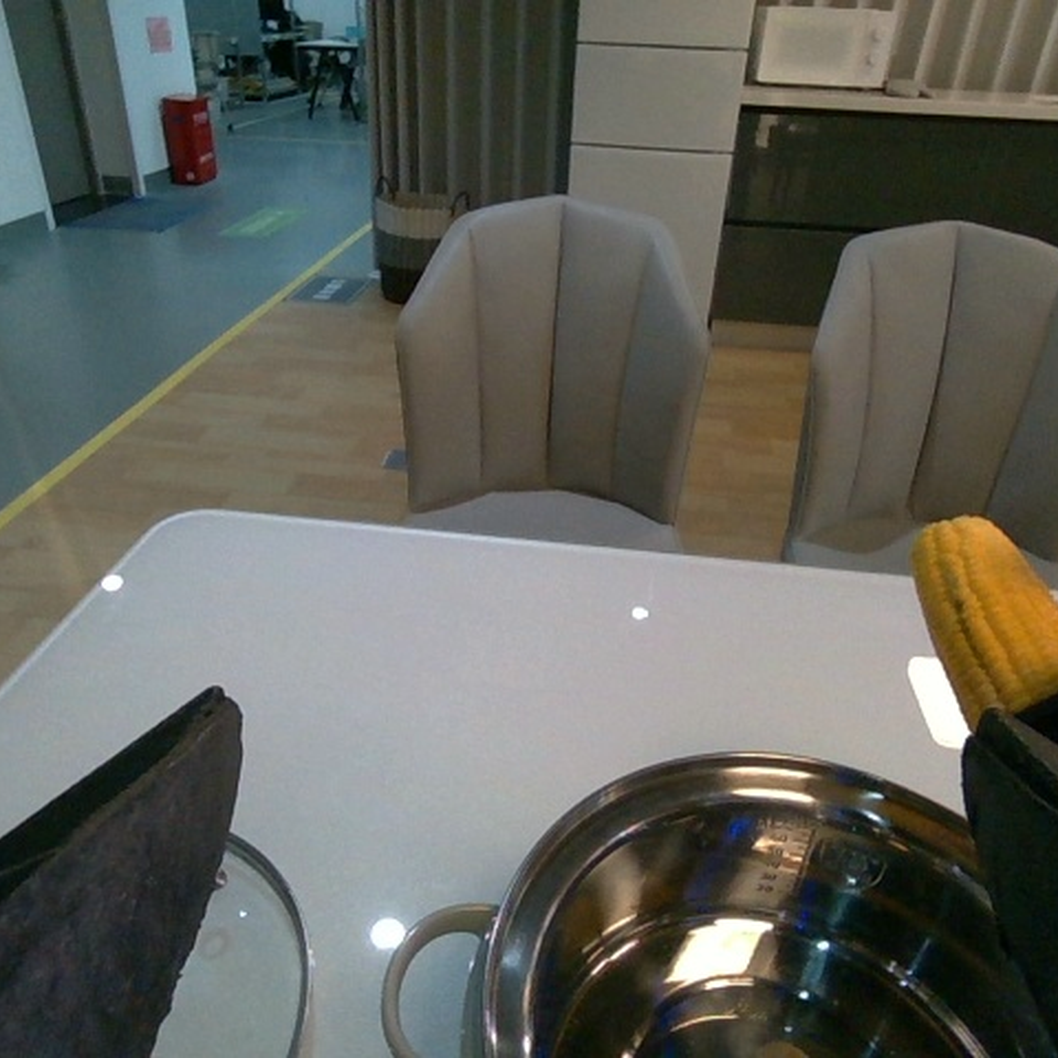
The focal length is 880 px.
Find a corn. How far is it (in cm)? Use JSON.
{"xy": [992, 627], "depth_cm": 27.6}
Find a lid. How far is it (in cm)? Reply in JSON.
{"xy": [258, 970], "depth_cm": 44.9}
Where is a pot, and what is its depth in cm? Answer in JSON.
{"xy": [741, 794], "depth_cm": 37.9}
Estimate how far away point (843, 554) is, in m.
1.371
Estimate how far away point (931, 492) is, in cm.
143.2
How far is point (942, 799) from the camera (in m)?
0.563
